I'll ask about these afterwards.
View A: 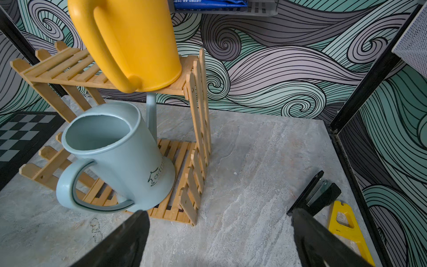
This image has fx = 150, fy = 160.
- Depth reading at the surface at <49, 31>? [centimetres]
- 53.4 centimetres
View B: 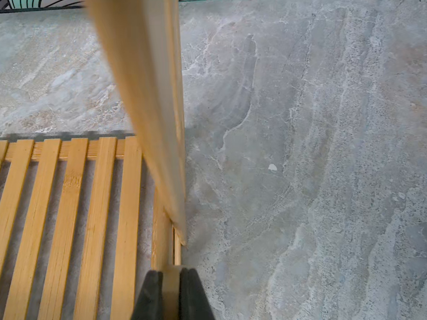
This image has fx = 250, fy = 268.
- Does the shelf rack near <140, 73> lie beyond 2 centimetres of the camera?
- yes
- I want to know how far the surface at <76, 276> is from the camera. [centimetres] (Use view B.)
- 21.4 centimetres
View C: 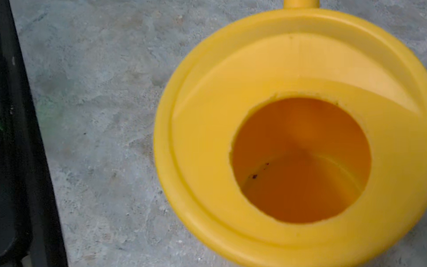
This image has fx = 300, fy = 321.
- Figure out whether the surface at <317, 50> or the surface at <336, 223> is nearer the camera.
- the surface at <336, 223>
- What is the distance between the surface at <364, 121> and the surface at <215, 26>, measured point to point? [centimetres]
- 23.1 centimetres
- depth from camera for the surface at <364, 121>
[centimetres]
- 8.7 centimetres
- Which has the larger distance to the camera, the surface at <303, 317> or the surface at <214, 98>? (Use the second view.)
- the surface at <214, 98>
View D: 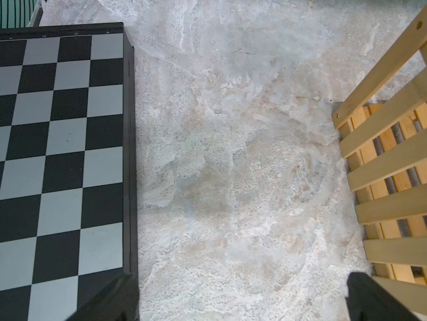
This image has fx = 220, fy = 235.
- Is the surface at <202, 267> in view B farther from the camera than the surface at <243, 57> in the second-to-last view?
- yes
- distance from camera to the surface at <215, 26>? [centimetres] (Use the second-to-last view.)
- 29.4 centimetres
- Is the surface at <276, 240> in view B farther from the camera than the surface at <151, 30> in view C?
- no
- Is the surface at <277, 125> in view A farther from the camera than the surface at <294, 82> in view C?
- yes
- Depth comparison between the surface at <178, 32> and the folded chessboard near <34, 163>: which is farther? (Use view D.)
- the surface at <178, 32>
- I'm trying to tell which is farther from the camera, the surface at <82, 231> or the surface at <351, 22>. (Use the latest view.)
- the surface at <351, 22>
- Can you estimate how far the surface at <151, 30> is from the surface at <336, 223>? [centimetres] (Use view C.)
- 27.5 centimetres
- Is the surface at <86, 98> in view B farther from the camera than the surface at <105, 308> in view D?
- yes
